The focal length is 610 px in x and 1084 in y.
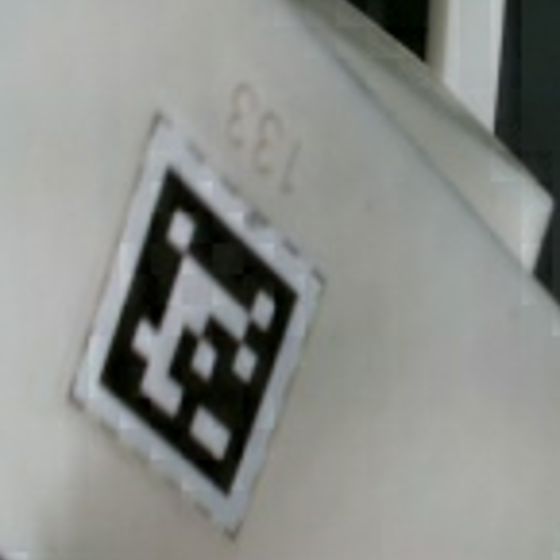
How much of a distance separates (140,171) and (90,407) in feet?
0.065

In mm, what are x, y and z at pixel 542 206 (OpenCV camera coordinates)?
(52, -8, 117)

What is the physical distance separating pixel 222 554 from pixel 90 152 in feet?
0.120

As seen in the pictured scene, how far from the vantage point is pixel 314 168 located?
8.4cm

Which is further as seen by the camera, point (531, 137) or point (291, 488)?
point (531, 137)

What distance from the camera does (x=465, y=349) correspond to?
0.089 m

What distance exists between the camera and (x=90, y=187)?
8.3cm

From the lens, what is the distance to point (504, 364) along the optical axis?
0.292 feet

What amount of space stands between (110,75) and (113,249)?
13 mm

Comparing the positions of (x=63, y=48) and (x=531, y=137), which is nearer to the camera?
(x=63, y=48)

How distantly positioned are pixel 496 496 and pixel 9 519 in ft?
0.233

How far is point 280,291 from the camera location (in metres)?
0.085

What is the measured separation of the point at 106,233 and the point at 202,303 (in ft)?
0.044

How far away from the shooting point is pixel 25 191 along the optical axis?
0.082 metres

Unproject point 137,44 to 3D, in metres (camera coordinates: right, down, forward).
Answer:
(-0.018, -0.017, 0.081)

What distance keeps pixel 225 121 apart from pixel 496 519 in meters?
0.054

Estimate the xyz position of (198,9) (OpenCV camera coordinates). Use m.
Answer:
(-0.010, -0.019, 0.081)

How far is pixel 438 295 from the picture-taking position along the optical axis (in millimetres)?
87

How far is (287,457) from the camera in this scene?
8.9cm

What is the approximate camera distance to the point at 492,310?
0.088 meters

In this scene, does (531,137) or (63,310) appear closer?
(63,310)
